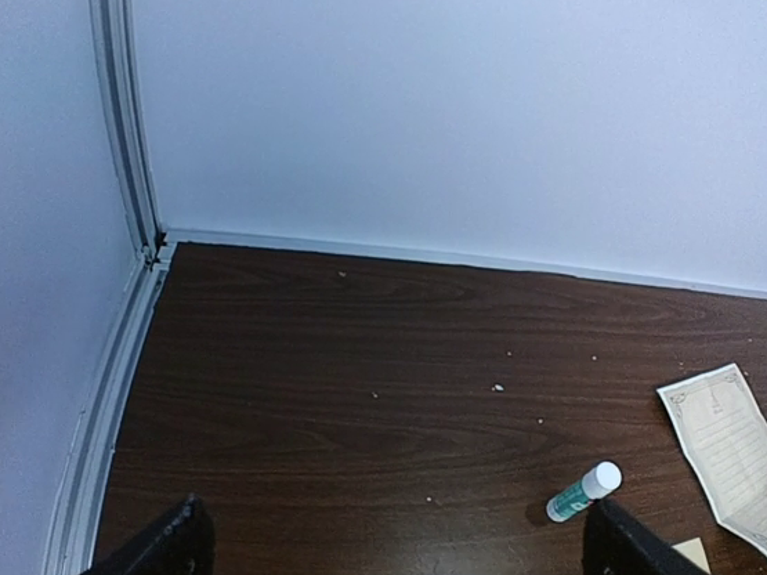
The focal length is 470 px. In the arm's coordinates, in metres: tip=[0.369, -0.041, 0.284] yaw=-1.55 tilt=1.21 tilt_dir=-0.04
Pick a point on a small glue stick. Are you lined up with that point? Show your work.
Small glue stick: at (600, 481)
Spot straight below the gripper: below the image
Offset right in the image ~ 0.187 m
Offset up in the image ~ 0.086 m
Image right, in the arm's axes = (cos(yaw), sin(yaw)) = (cos(-1.55), sin(-1.55)) = (0.021, -1.000)
Image up, in the arm's axes = (-sin(yaw), cos(yaw)) = (1.000, 0.021)
Move = offset right * image right + offset up * image up = 0.187 * (0.021, -1.000) + 0.086 * (1.000, 0.021) = (0.090, -0.185) m
Goal = tip + move = (0.369, -0.041) + (0.090, -0.185) = (0.459, -0.226) m
Distance to move = sqrt(0.090**2 + (-0.185)**2) = 0.206 m
Lined up (within 0.02 m)? 0.206 >= 0.02, so no
